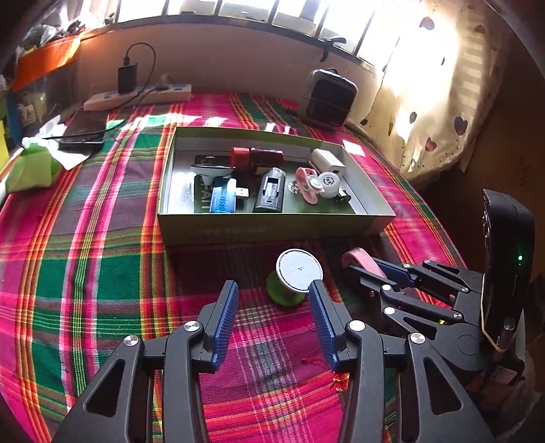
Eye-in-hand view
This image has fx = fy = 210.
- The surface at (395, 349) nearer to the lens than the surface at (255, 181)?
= yes
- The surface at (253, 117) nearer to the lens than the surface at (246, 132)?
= no
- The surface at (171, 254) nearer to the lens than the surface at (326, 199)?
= yes
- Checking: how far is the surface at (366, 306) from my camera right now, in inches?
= 6.7
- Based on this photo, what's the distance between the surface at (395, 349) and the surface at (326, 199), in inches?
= 8.2
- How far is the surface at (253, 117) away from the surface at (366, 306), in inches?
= 14.8
